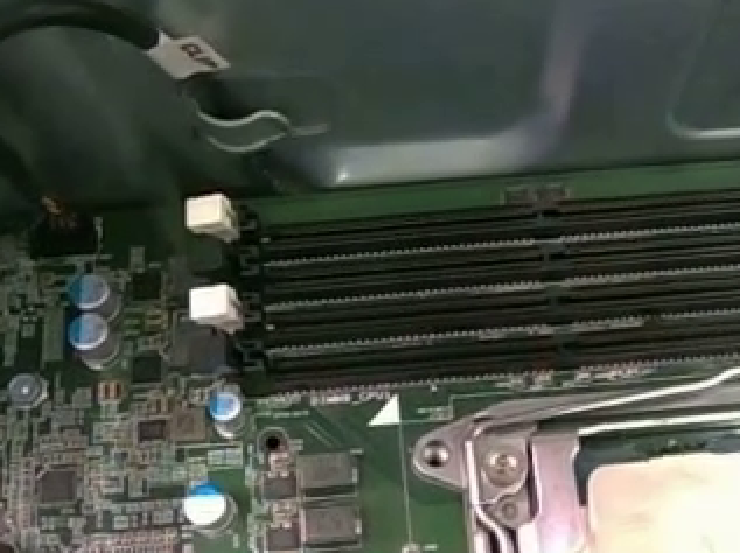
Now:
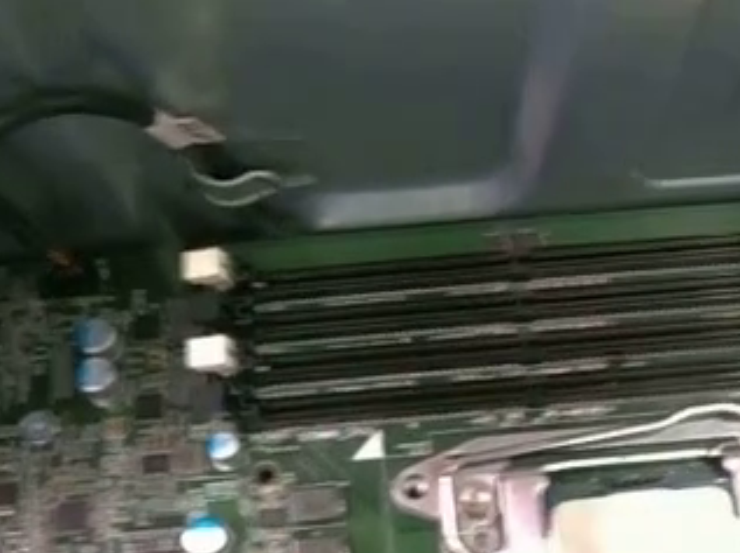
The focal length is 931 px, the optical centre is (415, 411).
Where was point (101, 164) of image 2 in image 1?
[97, 96]
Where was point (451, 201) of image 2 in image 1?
[472, 154]
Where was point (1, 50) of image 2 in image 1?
out of view
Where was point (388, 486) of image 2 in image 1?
[407, 453]
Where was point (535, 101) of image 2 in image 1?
[566, 27]
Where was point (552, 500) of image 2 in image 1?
[586, 466]
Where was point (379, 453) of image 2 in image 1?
[396, 419]
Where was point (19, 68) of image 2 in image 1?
out of view
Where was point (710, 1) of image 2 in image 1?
out of view
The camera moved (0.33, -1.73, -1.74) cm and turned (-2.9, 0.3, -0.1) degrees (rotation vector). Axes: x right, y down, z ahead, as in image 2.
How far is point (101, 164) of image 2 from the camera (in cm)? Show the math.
Match in image 1: (97, 96)
Lens distortion: small
With the camera's turn undone = (97, 96) rotated by (2.9, -0.3, 0.1) degrees = (86, 41)
Disparity in y = 41 - 164 = -123 px
Pixels from centre = 41 - 411 = -370 px
Depth = (focal length * move down - pixels from centre * move ahead) / disparity = (931 * (-1.73) - (-370) * (-1.74)) / (-123) = (-1610.63 - 643.8) / (-123) = -2254.43 / (-123) = 18.3 cm
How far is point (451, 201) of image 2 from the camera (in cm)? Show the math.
Match in image 1: (472, 154)
Lens distortion: small
With the camera's turn undone = (472, 154) rotated by (2.9, -0.3, 0.1) degrees = (468, 103)
Disparity in y = 103 - 201 = -98 px
Pixels from centre = 103 - 411 = -308 px
Depth = (focal length * move down - pixels from centre * move ahead) / disparity = (931 * (-1.73) - (-308) * (-1.74)) / (-98) = (-1610.63 - 535.92) / (-98) = -2146.55 / (-98) = 21.9 cm
